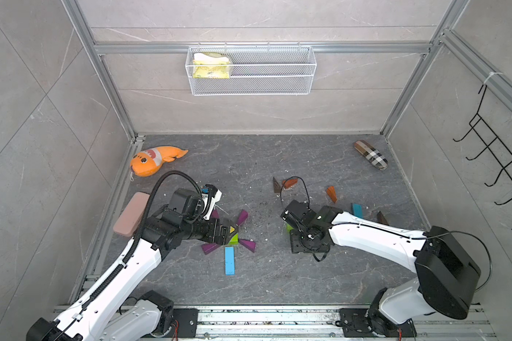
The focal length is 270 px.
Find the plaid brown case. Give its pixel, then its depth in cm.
(374, 156), 110.6 cm
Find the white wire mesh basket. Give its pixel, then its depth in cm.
(294, 73), 90.1 cm
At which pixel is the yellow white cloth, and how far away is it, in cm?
(209, 65), 88.5 cm
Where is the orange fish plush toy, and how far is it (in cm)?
(144, 163), 101.7 cm
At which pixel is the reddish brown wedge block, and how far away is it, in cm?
(289, 182), 105.6 cm
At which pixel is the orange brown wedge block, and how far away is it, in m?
(330, 190), 1.013 m
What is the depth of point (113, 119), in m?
1.114
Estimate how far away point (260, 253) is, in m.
0.884
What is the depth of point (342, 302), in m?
0.789
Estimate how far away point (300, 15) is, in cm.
86.3
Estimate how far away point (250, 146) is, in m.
1.188
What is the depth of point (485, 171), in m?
0.765
